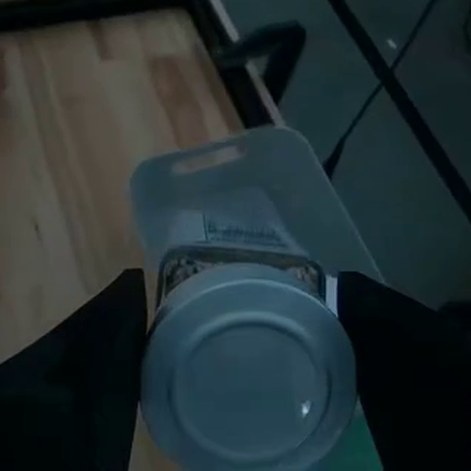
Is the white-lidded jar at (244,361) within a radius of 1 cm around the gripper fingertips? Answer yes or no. no
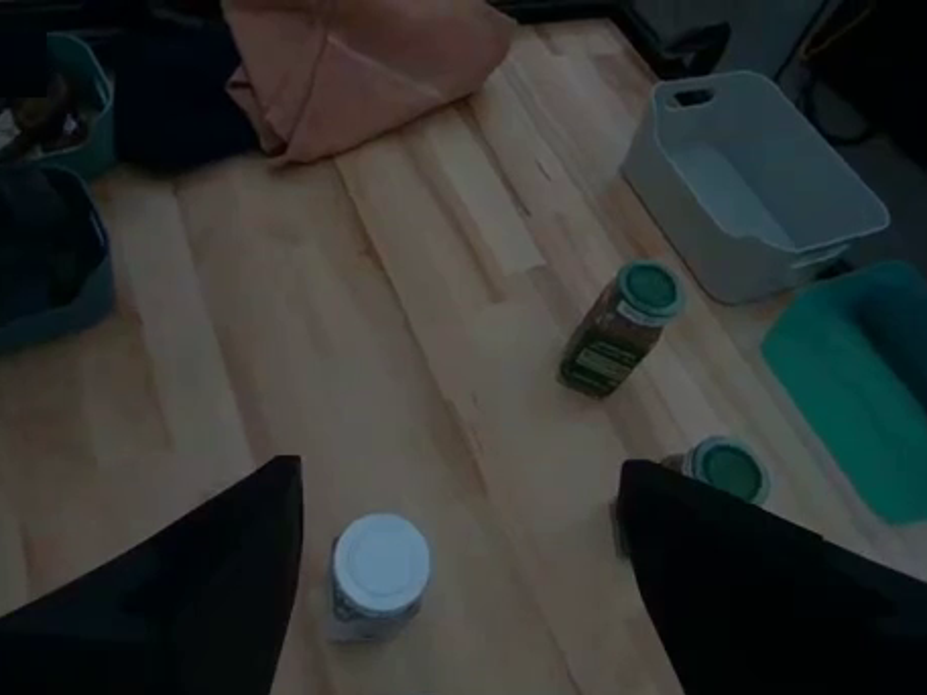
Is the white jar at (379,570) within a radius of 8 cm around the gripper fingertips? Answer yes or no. no
